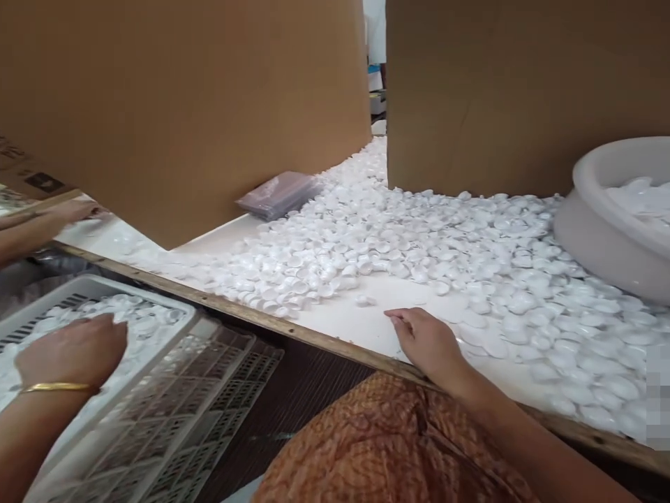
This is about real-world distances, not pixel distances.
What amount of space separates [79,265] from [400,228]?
1.11 meters

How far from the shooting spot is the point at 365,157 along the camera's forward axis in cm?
85.2

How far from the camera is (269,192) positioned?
595 mm

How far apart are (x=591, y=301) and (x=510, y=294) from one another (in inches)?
4.19

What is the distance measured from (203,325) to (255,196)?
17.32 inches

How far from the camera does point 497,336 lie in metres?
0.32

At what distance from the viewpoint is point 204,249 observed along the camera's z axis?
0.55 metres

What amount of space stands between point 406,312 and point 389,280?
12.1 cm

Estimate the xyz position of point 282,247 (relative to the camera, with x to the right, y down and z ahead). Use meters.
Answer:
(-0.119, -0.014, 0.514)

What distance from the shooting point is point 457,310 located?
1.184ft

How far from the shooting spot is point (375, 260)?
0.45 metres

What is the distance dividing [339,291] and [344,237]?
5.85 inches

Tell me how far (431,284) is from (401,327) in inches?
5.40

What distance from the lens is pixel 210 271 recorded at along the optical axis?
0.50 m

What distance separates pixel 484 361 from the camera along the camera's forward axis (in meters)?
0.30

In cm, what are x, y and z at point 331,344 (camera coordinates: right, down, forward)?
(-0.4, 18.0, 32.6)

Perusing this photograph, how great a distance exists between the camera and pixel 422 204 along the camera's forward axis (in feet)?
1.79

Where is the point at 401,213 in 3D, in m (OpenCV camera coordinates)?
(0.154, -0.117, 0.498)

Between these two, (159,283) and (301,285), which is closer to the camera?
(301,285)
